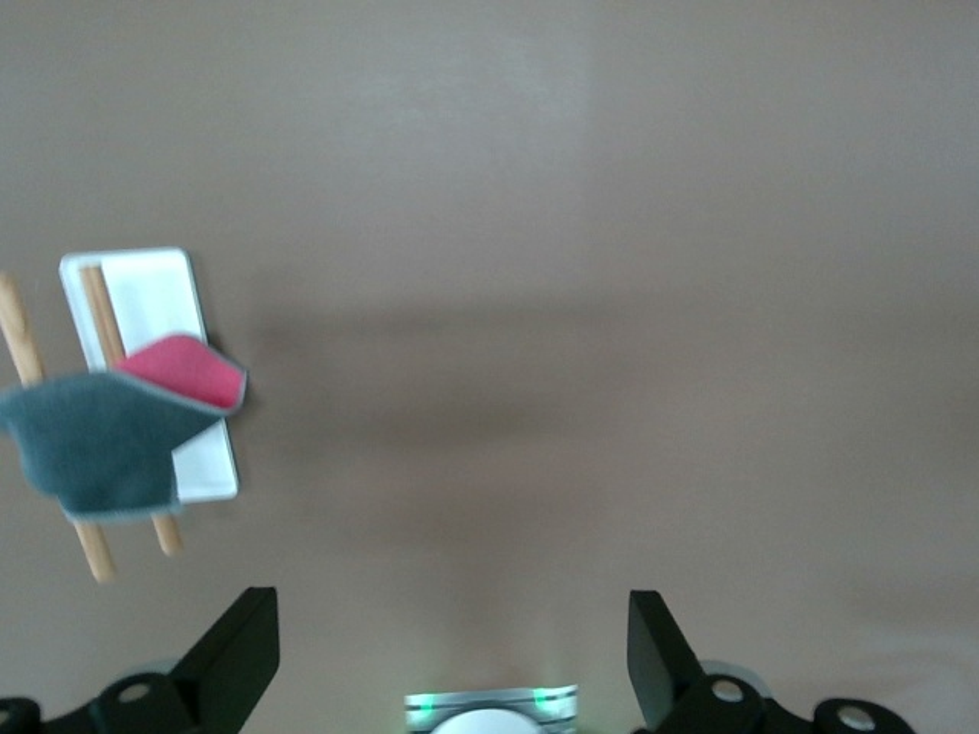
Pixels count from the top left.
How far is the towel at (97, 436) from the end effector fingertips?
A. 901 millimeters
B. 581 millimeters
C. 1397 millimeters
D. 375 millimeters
D.
